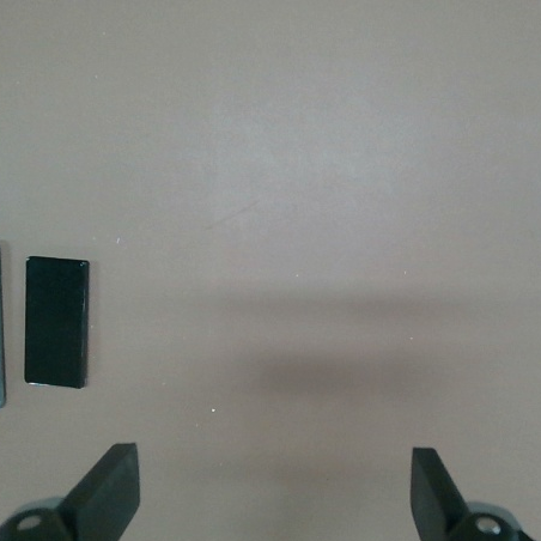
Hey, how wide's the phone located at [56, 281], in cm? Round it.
8 centimeters

